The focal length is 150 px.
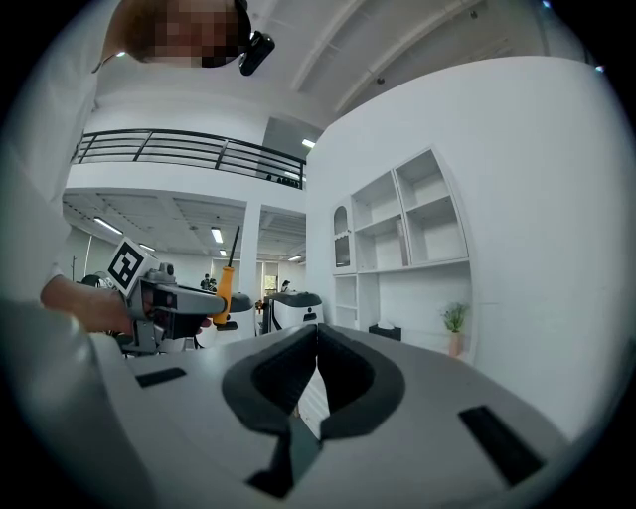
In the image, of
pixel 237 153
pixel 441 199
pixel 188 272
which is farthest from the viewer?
pixel 188 272

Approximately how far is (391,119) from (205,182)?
2411 mm

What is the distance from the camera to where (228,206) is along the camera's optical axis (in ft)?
8.04

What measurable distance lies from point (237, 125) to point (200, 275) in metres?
5.47

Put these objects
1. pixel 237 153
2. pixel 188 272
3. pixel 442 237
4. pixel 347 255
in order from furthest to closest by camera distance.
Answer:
pixel 188 272 → pixel 237 153 → pixel 347 255 → pixel 442 237

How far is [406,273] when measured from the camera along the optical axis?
3.140ft

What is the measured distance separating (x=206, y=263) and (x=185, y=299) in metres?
6.79

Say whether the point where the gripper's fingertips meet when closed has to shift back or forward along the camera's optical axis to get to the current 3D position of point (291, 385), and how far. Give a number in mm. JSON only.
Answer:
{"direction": "back", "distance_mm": 35}

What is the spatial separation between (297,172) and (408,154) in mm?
2324

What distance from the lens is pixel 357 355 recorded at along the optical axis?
0.07 m

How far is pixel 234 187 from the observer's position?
1941 millimetres

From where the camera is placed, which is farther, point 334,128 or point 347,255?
point 334,128

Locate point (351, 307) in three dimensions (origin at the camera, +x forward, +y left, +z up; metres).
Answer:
(1.068, -0.247, -0.422)

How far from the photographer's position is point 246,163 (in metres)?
2.34

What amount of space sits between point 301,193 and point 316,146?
36.38 inches

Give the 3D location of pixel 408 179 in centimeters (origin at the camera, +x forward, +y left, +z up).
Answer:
(89.6, -63.3, 50.2)

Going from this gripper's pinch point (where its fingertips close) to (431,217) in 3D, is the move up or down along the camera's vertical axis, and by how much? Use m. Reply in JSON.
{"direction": "up", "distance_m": 0.267}

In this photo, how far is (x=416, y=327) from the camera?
831mm

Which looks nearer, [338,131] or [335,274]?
[335,274]

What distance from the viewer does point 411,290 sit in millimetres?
907

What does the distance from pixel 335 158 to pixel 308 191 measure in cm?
76.9

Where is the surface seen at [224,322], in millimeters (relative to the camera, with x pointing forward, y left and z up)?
(193, 143, -108)

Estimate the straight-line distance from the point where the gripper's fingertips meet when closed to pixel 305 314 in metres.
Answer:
1.44

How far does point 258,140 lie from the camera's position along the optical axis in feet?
8.65

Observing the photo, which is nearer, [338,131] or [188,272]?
[338,131]

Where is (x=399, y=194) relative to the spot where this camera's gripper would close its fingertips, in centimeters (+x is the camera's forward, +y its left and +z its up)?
(69.3, -49.5, 39.3)

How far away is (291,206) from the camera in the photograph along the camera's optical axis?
2367 mm
